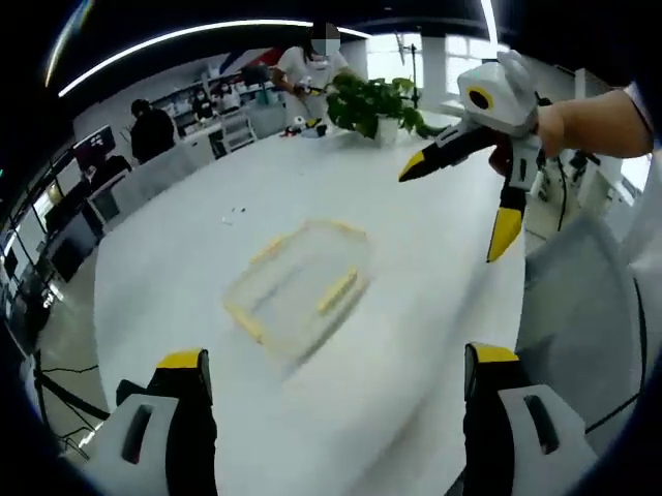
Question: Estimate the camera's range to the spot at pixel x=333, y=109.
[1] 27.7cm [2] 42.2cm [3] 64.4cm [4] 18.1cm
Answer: [3] 64.4cm

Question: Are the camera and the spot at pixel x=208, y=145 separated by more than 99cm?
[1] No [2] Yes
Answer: [2] Yes

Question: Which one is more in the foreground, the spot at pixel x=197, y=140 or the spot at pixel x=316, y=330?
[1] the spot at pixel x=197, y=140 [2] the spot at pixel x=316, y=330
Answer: [2] the spot at pixel x=316, y=330

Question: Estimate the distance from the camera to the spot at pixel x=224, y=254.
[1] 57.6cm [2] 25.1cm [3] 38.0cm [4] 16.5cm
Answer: [3] 38.0cm

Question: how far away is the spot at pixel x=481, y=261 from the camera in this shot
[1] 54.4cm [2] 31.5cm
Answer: [2] 31.5cm

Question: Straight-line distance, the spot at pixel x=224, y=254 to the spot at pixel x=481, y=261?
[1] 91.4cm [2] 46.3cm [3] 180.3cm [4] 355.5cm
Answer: [2] 46.3cm

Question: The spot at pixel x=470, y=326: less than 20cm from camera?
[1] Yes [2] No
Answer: [2] No

